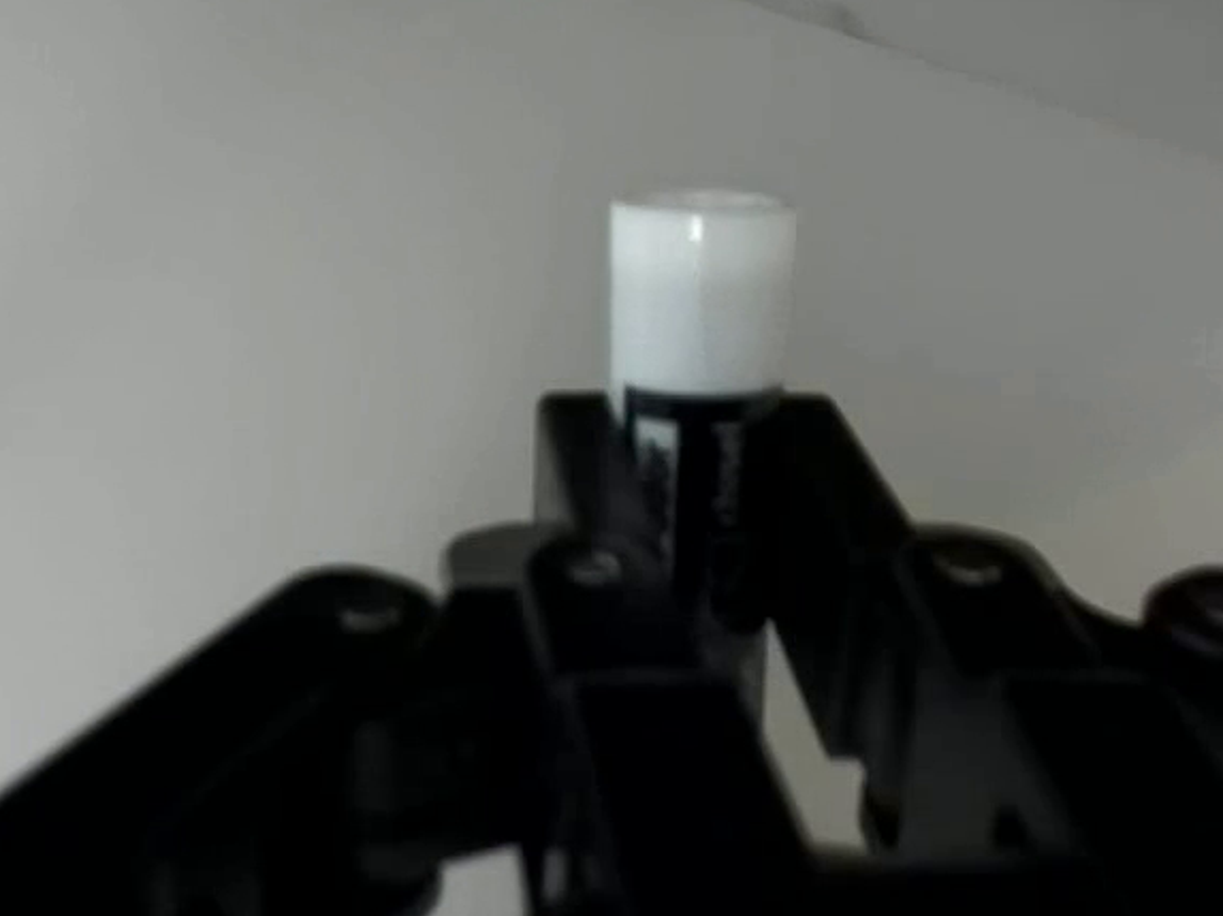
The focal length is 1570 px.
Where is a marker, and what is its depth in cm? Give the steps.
Pixel: (703, 238)
Opposite edges: (698, 605), (703, 190)
Span in the image = √((703 - 698)² + (605 - 190)²) = 415 px
Physical span ≈ 4.1 cm
Distance from the camera = focal length · physical span / span in the image = 1570 · 4.1 / 415 = 15.5 cm
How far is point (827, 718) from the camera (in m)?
0.140
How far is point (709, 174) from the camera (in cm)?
40.1
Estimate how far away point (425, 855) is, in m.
0.122
